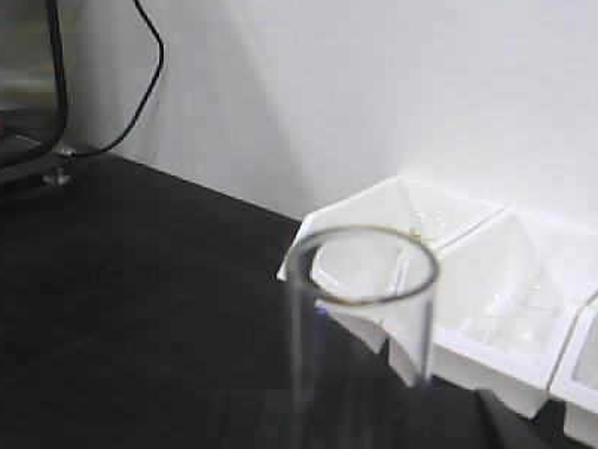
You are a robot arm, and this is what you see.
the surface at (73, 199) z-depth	114.5 cm
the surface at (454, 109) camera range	86.8 cm
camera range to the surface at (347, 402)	9.7 cm
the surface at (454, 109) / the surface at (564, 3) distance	17.3 cm
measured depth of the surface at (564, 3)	74.8 cm
